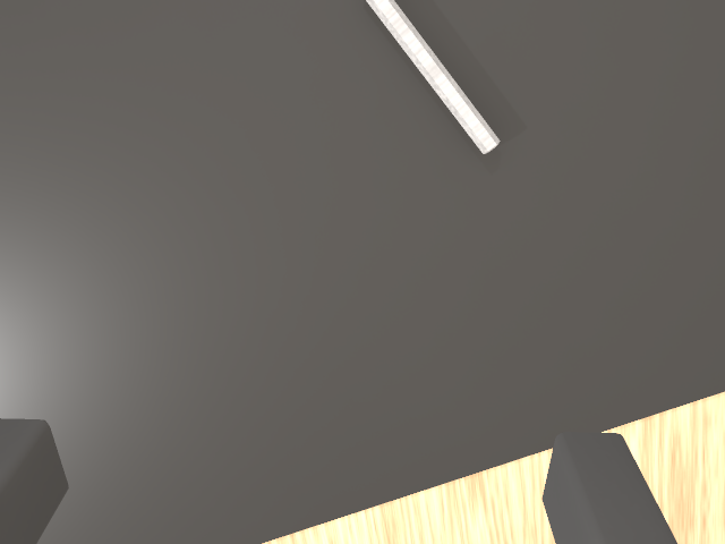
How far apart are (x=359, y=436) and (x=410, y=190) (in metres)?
0.081

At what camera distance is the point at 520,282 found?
0.566 ft

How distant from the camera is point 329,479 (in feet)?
0.641

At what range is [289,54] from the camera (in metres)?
0.161

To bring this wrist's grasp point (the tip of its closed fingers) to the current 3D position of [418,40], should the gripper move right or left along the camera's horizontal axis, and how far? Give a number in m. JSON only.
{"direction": "right", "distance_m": 0.024}

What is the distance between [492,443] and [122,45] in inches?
6.34

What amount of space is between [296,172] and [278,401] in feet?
0.241

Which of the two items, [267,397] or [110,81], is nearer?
[110,81]

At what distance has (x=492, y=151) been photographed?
0.535 ft

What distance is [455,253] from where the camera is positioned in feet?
0.563

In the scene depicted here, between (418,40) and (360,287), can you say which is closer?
(418,40)

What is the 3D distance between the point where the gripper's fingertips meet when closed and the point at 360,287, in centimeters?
8.8

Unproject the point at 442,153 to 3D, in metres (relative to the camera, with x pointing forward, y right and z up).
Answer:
(0.164, 0.022, 0.033)

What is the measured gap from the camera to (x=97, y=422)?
19.7cm

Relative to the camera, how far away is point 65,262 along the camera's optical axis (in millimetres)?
182

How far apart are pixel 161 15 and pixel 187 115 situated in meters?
0.027

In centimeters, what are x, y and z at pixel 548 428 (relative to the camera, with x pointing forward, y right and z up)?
(18.4, 5.8, -4.9)

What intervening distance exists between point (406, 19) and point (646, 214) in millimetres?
85

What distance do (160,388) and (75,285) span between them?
4.2cm

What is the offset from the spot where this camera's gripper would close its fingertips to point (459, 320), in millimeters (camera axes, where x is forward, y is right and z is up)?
(84, 38, 15)

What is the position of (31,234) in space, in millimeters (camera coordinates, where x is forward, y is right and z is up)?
(181, -102, 12)

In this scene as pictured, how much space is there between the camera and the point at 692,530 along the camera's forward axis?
0.627 ft

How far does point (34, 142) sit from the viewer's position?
0.173m
